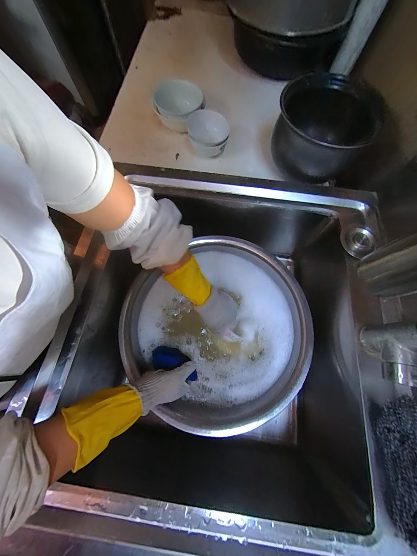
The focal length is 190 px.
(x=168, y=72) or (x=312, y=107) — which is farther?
(x=168, y=72)

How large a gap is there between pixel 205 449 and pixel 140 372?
222 mm

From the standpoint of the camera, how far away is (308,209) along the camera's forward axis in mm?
466

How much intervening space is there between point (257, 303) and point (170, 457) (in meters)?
0.39

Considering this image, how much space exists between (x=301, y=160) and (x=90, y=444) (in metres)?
0.67

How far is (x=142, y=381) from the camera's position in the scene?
35.8cm

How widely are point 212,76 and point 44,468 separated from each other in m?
1.28

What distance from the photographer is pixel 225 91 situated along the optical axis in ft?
2.73

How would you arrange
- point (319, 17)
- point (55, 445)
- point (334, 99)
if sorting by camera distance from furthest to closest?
point (319, 17), point (334, 99), point (55, 445)

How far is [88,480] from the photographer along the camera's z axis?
291 millimetres

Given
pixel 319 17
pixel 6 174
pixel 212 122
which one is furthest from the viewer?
pixel 319 17

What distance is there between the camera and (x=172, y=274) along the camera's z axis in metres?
0.39

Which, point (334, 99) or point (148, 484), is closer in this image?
point (148, 484)

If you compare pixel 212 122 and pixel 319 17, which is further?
pixel 319 17

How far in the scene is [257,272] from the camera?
0.55m

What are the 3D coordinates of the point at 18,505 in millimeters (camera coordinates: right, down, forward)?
(-198, 237, 201)

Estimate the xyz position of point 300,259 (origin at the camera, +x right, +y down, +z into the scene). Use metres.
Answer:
(0.315, -0.065, 0.661)

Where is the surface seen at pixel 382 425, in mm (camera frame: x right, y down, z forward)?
(268, 227, 296)

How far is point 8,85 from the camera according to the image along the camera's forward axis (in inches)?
5.34

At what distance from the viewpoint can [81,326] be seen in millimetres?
363

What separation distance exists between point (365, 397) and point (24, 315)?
506 mm

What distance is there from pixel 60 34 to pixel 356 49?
1618 millimetres

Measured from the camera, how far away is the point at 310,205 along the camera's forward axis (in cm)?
46.6
